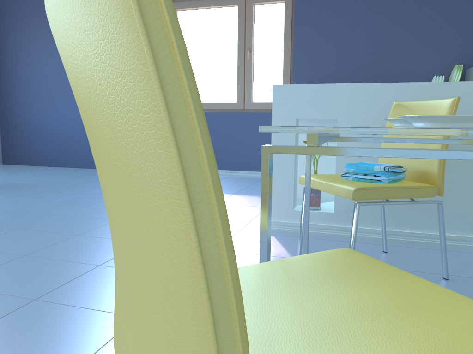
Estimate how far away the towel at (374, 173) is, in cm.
162.1
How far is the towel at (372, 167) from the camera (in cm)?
161.8
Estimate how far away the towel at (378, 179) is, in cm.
161.9
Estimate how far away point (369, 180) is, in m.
1.615
